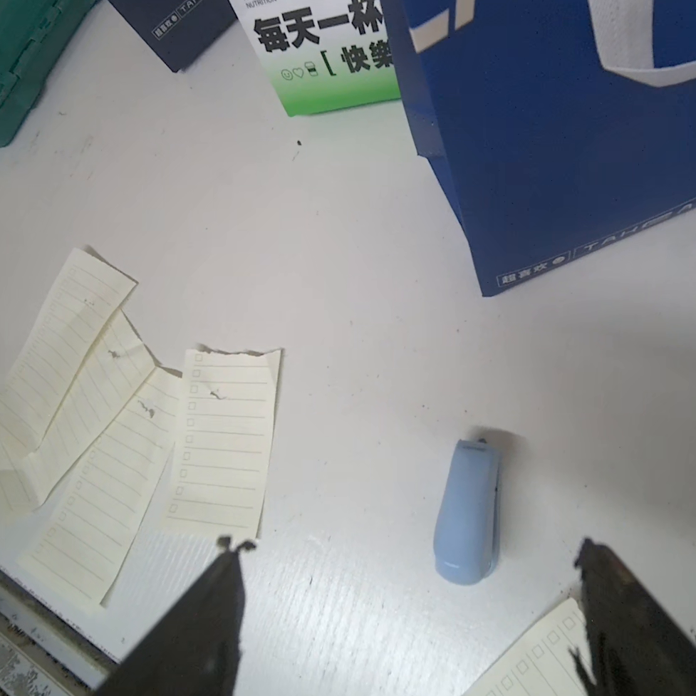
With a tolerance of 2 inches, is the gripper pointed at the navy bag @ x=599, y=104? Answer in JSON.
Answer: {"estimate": false}
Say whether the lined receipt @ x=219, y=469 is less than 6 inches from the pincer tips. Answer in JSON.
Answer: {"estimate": false}
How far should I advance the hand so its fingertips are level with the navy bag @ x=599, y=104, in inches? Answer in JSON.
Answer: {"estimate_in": 5.4}
